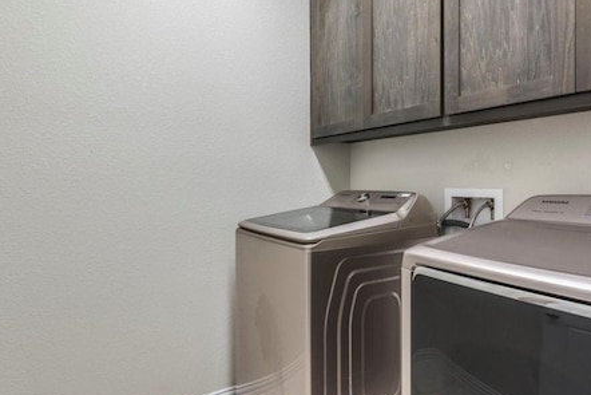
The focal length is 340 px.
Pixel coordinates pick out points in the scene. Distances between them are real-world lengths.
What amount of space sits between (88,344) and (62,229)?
1.61ft

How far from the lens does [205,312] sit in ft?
5.51

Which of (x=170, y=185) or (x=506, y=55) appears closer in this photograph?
(x=506, y=55)

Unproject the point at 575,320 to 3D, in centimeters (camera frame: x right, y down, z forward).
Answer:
(49, 21, 64)

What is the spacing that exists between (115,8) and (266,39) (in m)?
0.73

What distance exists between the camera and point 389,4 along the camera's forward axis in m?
1.43

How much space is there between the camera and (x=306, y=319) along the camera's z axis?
1.14 metres

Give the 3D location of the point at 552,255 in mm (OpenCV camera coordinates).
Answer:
(565, 125, 798)

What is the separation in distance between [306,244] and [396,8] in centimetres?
103

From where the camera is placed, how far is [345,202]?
5.97ft

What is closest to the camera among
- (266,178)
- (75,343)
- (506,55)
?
(506,55)

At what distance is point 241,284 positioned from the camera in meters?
1.52

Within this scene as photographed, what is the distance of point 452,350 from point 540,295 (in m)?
0.25

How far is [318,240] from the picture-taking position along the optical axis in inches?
45.0

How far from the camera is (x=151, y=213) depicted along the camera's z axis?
1524mm

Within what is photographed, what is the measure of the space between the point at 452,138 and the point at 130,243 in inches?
59.1

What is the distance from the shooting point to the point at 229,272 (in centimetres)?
173

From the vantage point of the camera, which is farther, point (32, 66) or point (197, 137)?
point (197, 137)

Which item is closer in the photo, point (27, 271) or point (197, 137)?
point (27, 271)

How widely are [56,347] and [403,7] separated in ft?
6.34

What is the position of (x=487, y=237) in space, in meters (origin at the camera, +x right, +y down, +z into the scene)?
(0.53, 0.11, 0.99)

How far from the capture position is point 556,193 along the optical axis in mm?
1268

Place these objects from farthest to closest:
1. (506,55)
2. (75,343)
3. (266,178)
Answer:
(266,178) > (75,343) > (506,55)
